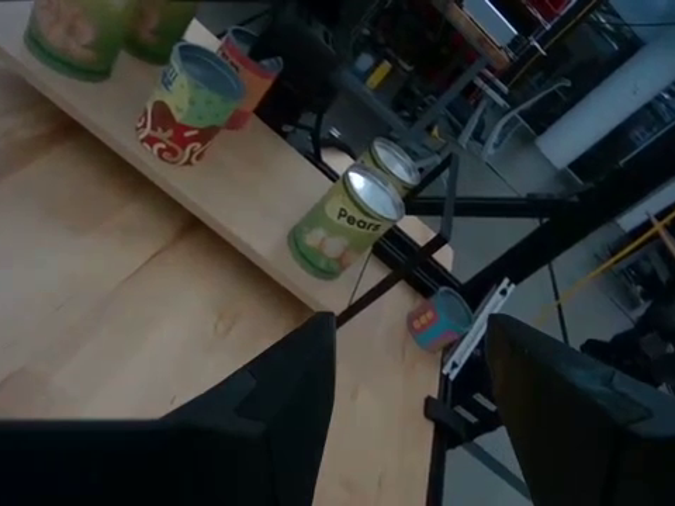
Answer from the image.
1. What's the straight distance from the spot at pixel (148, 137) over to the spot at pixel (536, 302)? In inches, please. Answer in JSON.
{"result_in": 126.8}
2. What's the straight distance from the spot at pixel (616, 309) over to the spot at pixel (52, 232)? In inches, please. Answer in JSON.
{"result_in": 189.6}
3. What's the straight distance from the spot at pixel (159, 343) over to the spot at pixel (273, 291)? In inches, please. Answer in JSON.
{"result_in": 5.3}
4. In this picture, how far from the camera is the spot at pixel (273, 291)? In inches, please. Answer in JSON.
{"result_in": 18.6}
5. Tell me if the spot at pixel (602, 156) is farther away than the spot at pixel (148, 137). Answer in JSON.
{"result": true}
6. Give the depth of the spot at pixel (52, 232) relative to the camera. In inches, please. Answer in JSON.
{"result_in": 14.4}
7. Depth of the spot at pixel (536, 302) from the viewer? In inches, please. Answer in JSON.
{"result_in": 124.9}
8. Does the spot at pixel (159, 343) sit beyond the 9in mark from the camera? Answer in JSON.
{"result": true}
